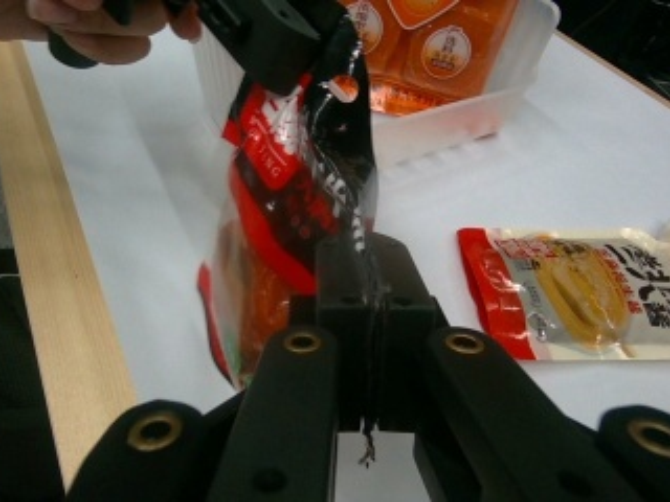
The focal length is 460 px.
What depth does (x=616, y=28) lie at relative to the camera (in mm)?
1393

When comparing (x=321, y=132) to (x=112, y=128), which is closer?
(x=321, y=132)

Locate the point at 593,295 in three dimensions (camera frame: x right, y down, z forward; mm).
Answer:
(145, 25, 262)

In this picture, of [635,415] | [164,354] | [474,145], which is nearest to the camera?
[635,415]

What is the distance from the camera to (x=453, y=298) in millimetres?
271

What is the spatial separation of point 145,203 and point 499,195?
9.57 inches

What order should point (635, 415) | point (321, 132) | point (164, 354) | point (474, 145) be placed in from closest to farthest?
point (635, 415)
point (321, 132)
point (164, 354)
point (474, 145)

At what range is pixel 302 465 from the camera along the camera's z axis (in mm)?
50

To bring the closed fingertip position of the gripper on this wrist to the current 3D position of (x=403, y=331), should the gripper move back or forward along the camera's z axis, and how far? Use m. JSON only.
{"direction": "back", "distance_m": 0.034}

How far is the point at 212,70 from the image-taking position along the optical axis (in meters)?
0.284

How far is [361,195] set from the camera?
0.381 feet

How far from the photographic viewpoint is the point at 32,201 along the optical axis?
0.983ft

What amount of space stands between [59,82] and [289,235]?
331 millimetres

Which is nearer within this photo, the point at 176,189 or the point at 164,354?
the point at 164,354

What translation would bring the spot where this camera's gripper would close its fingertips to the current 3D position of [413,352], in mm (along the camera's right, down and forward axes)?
(11, 11, -33)

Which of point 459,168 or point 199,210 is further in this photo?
point 459,168

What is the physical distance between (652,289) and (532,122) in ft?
0.586

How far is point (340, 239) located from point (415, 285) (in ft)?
0.096

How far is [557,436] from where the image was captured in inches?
2.15

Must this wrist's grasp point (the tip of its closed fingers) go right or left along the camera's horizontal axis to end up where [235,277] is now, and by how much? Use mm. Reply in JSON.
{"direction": "left", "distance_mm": 34}

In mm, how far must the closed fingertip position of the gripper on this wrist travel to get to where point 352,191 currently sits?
22

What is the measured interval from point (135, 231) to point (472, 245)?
0.206 m

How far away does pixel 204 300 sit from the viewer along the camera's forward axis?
0.786 ft

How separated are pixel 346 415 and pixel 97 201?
0.850 feet

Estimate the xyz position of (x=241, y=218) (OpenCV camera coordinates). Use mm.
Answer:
(-29, -10, 142)

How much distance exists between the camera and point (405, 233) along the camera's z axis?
0.297 meters

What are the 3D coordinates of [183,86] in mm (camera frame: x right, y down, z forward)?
(-124, -134, 363)
